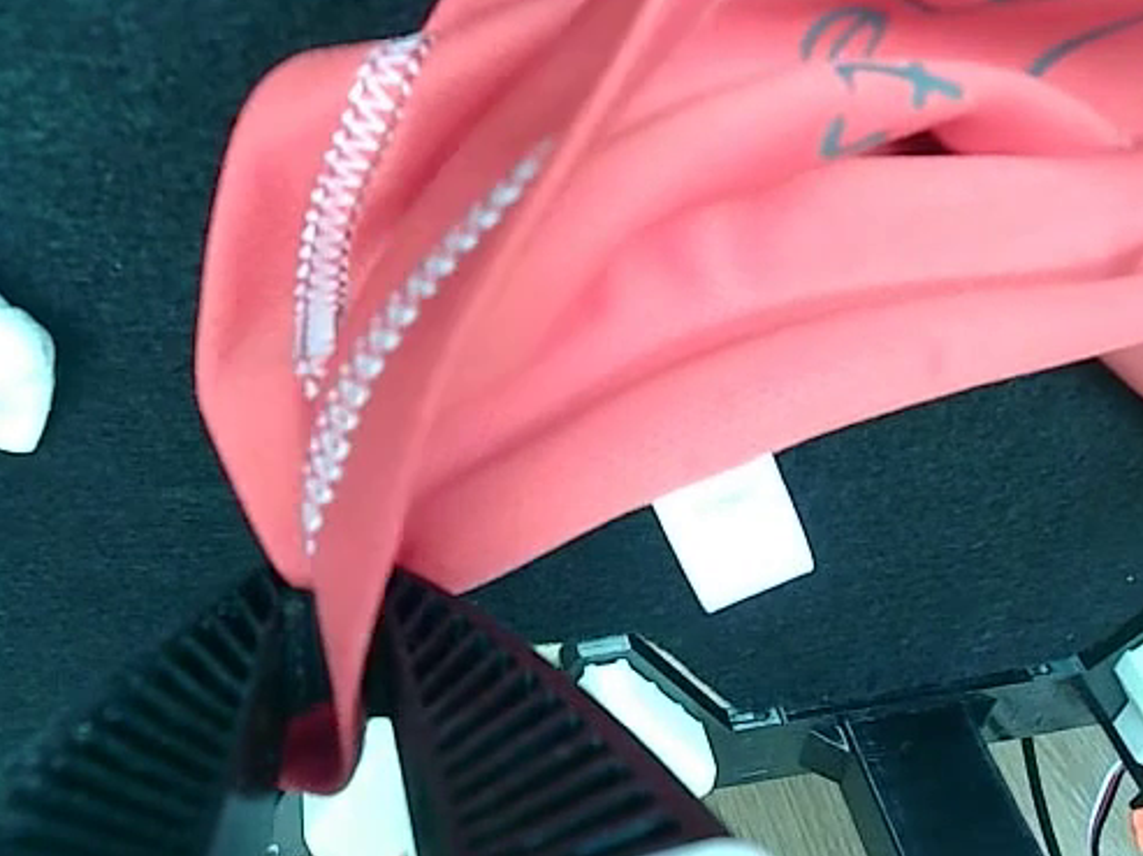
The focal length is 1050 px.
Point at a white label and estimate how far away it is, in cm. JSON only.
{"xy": [738, 532], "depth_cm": 22.8}
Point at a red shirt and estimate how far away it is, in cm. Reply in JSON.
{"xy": [692, 242], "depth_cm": 14.6}
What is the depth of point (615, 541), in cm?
22.7
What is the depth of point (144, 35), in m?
0.141
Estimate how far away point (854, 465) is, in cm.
21.5
